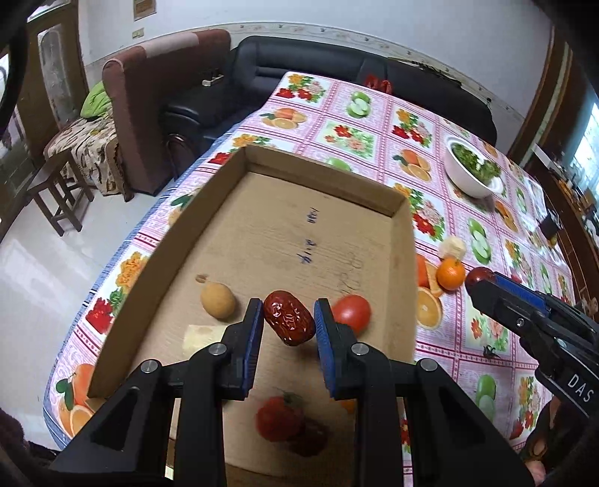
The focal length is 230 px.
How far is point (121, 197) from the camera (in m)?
1.281
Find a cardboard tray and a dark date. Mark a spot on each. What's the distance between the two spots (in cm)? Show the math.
Cardboard tray: at (244, 232), depth ≈ 22.5 cm
Dark date: at (288, 317), depth ≈ 11.2 cm
Offset in the image plane ≈ 6.5 cm
Depth offset = 22.5 - 11.2 = 11.3 cm
Straight-line distance = √(offset in the image plane² + depth offset²) = √(6.5² + 11.3²) = 13.0 cm
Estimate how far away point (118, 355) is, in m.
0.126
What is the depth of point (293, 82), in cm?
41.1
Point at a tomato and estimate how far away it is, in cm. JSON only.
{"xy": [352, 310], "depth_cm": 16.0}
